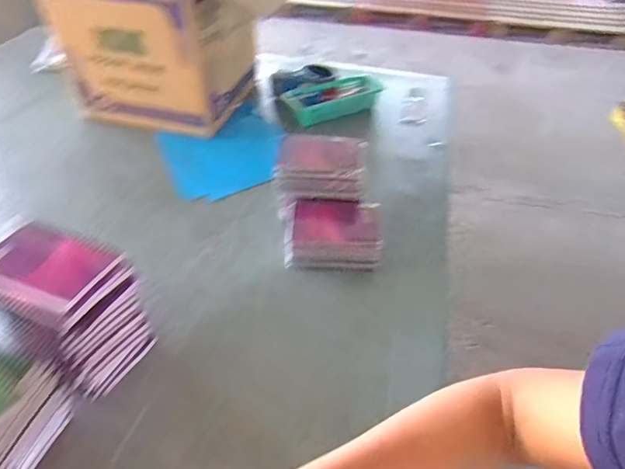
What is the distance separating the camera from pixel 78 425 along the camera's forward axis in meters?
0.48

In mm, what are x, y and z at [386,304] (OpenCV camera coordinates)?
(100, 95, 591)

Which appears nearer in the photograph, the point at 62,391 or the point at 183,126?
the point at 62,391

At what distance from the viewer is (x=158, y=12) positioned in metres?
0.77

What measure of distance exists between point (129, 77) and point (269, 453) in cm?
74.6

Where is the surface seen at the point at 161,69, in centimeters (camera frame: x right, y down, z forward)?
(-28.1, -30.8, 84.0)

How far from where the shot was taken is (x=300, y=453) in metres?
0.49

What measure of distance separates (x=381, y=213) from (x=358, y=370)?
0.800 feet

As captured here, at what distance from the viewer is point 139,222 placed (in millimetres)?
736

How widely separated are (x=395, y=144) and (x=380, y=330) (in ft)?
1.74

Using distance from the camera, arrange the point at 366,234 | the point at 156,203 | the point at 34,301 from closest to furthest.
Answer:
the point at 34,301, the point at 366,234, the point at 156,203

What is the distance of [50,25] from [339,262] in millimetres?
731

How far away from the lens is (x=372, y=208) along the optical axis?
0.69 meters

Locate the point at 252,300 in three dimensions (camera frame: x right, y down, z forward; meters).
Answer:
(-0.081, 0.091, 0.612)

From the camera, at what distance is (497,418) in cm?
32.1

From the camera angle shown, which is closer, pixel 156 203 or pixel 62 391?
pixel 62 391

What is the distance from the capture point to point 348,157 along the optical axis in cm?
72.1

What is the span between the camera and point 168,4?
757 mm

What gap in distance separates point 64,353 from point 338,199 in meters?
0.41

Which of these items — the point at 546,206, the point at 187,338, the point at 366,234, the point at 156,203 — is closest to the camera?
the point at 187,338

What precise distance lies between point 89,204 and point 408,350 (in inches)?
23.62

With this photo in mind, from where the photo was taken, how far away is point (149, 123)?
0.92 metres

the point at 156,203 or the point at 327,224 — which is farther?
the point at 156,203
